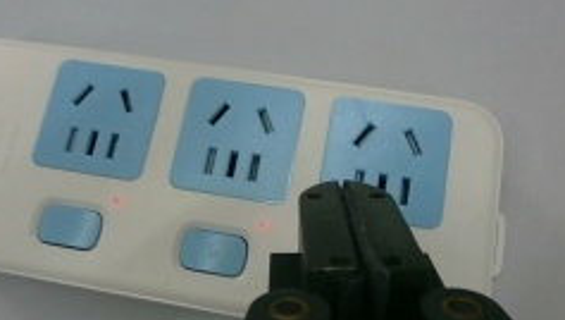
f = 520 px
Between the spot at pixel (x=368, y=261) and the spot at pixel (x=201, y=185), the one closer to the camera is the spot at pixel (x=368, y=261).
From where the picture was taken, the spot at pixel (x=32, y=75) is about 0.163 m away.
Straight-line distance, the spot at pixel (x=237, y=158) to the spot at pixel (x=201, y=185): 0.012 m.
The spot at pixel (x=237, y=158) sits 0.148 m from the camera.
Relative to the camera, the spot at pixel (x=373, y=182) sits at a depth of 0.143 m.
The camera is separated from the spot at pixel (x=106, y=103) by 0.157 m.
